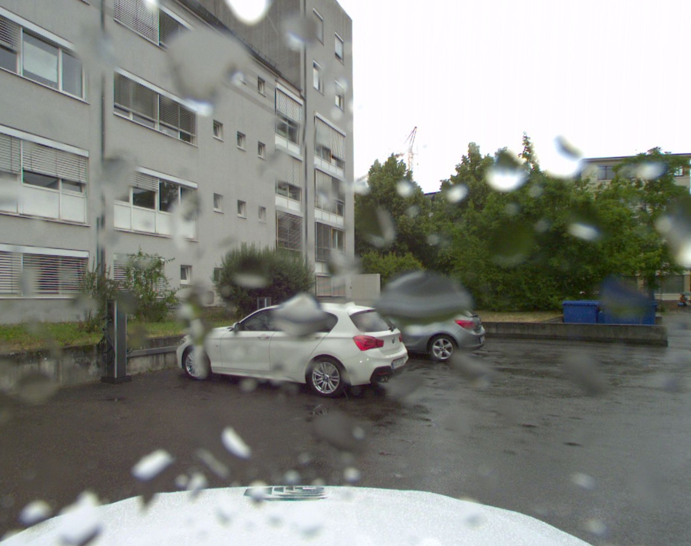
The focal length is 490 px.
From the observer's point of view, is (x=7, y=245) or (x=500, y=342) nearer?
(x=7, y=245)

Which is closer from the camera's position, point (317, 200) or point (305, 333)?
point (305, 333)

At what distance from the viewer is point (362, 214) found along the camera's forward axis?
139 ft

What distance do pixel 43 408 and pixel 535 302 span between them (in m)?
23.2

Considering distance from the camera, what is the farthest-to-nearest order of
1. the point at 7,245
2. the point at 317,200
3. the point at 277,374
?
the point at 317,200 → the point at 7,245 → the point at 277,374

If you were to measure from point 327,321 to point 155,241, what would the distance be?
11263 mm

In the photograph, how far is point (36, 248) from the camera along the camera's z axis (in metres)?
12.6

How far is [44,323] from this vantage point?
37.3 ft

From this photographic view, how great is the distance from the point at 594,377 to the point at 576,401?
304 cm

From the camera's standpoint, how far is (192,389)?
302 inches

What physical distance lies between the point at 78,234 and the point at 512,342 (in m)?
13.7

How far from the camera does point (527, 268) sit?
24502 millimetres

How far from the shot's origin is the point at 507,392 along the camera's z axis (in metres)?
8.11

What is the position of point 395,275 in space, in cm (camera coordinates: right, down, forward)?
(271, 14, 2921)

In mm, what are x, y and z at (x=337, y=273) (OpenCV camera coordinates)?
(-681, 49, 31741)

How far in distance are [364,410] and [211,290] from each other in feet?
42.9

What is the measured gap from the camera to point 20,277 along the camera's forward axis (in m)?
12.2

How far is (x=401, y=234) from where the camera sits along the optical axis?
4237 centimetres

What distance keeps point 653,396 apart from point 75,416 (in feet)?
27.5

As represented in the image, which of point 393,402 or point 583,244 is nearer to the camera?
point 393,402

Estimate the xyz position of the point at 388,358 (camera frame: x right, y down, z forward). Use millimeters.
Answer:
(604, 1297, 7600)

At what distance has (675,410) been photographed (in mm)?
6975

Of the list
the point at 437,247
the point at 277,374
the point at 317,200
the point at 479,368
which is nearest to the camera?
the point at 277,374
